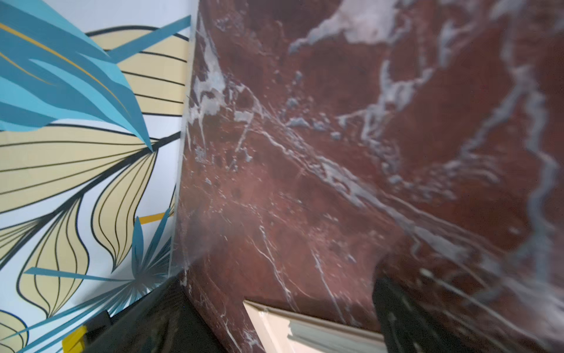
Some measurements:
Of the two, the spot at (52, 125) and the spot at (341, 129), the farther is the spot at (52, 125).
Looking through the camera, the spot at (445, 279) is about 3 in away.
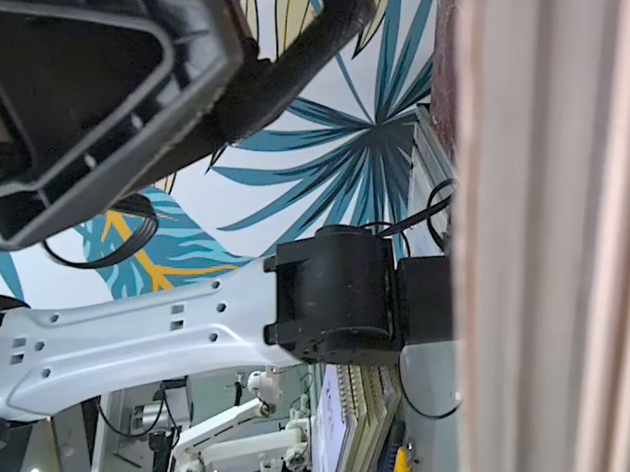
Of the two, the spot at (398, 5) and the spot at (199, 85), the farther is the spot at (398, 5).
Looking through the camera, the spot at (157, 239) is about 32 in away.
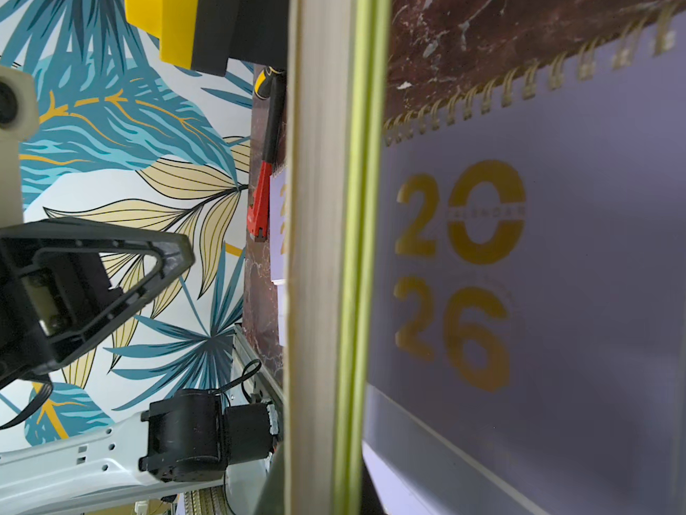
Of the two, the spot at (647, 251) and the spot at (257, 141), the farther is the spot at (257, 141).
Looking through the camera, the spot at (578, 223) is about 4 in away.
